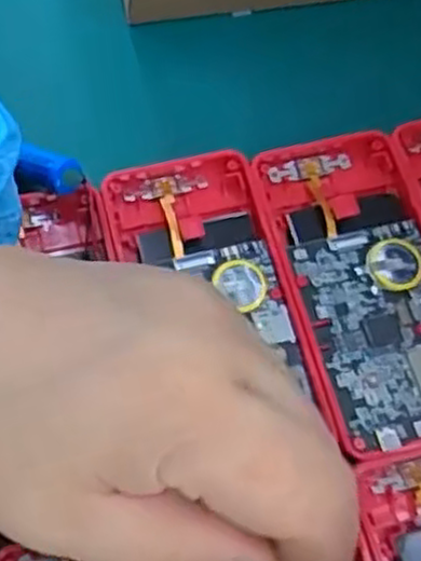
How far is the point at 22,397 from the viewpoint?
0.17m

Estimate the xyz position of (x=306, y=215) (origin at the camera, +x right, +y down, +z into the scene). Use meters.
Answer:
(0.038, -0.028, 0.324)

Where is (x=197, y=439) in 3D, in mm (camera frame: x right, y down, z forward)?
(-3, 32, 164)

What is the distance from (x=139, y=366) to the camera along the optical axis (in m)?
0.17

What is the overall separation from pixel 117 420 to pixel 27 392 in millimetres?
21

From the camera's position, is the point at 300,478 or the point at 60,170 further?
the point at 60,170

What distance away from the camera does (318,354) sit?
0.30m

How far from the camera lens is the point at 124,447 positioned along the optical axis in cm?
16.4

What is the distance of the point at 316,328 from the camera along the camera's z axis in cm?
30.8

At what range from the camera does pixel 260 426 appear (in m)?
0.17

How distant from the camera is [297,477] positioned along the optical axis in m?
0.17

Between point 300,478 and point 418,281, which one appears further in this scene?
point 418,281

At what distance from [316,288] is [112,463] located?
16.3 centimetres

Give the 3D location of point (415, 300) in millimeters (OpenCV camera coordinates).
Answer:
(78, 6, 316)

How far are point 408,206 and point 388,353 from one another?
0.06 meters

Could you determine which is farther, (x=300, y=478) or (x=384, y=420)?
(x=384, y=420)

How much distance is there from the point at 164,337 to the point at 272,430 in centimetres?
2.9

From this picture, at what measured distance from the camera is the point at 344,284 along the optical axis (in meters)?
0.32

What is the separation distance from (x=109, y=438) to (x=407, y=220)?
0.658ft

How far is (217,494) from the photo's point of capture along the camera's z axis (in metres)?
0.17

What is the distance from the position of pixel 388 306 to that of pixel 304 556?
15.4cm
